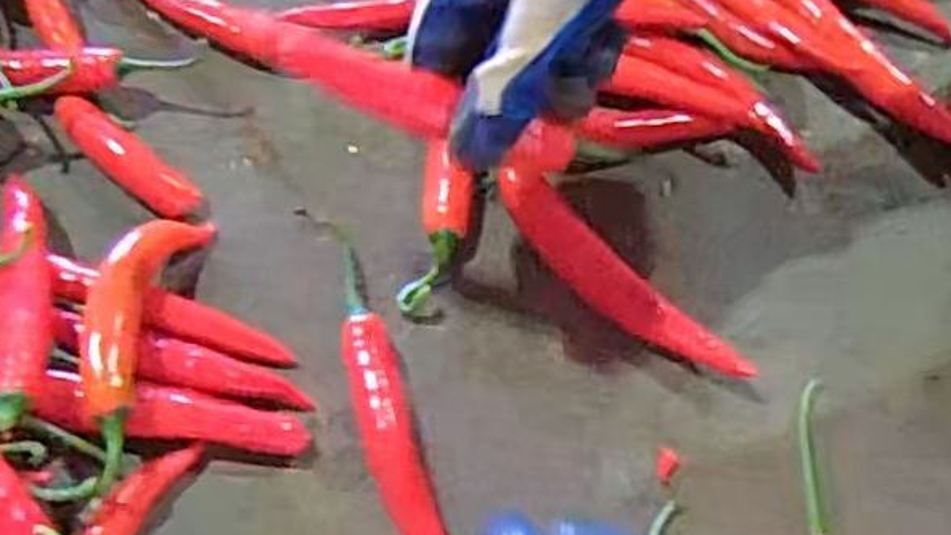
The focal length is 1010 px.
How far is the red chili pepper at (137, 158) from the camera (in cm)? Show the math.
Endpoints: (56, 99), (196, 218)
Physical size ~ 8.5 cm
Size in the image = sqrt((196 - 56)**2 + (218 - 99)**2) = 184 px
Depth = focal length * physical size / size in the image = 1010 * 8.5 / 184 = 46.7 cm
